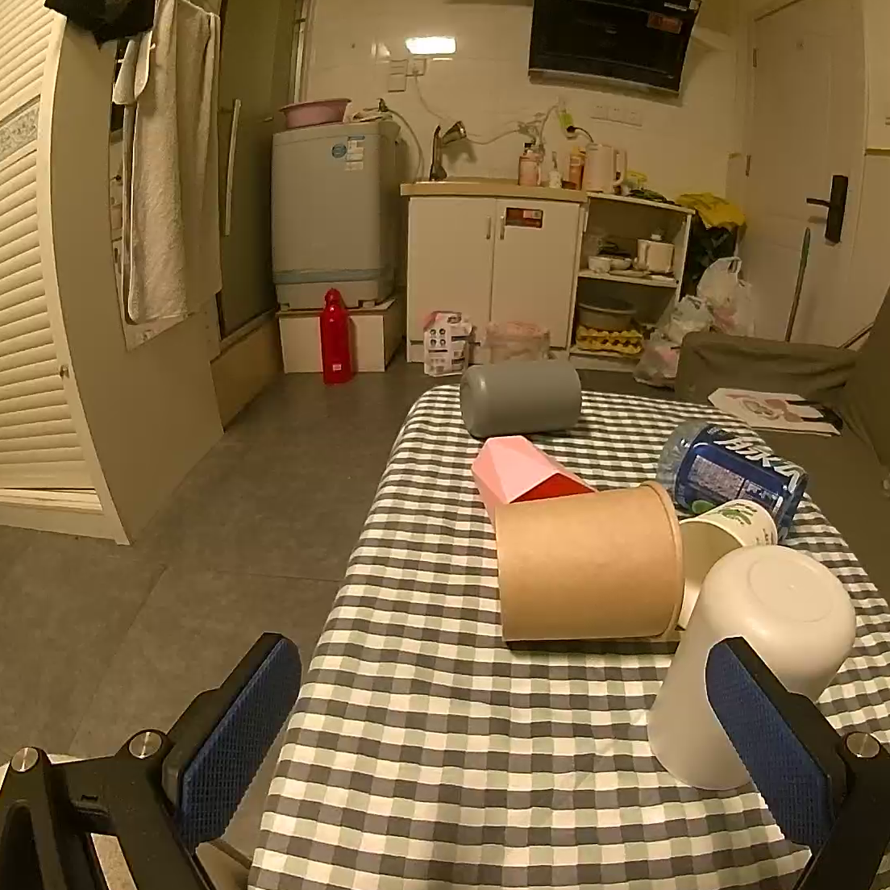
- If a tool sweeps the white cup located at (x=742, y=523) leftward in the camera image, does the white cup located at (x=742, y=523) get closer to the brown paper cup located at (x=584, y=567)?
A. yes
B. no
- A
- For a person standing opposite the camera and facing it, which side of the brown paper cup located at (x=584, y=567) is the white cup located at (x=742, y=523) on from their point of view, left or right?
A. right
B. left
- B
